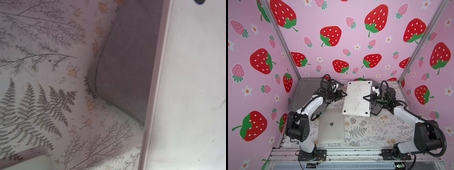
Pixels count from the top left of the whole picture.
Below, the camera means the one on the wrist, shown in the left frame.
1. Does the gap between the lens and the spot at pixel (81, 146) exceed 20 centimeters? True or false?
true
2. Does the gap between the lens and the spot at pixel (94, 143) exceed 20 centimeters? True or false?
true
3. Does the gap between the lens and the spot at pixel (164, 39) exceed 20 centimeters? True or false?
false
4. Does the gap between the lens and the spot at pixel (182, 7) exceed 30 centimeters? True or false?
false
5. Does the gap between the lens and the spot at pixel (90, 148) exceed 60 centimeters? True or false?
false
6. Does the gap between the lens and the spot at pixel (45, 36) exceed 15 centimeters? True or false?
true
